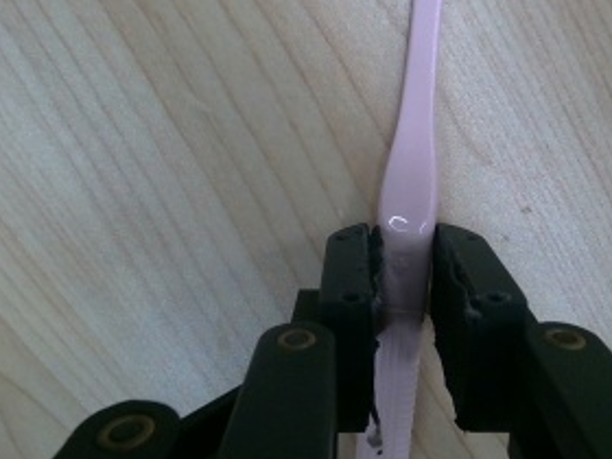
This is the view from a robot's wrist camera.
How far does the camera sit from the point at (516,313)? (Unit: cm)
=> Around 6.6 centimetres
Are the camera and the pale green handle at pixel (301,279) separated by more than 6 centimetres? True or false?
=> Not in frame
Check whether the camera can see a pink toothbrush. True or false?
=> True
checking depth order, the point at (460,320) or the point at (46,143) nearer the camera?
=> The point at (460,320)
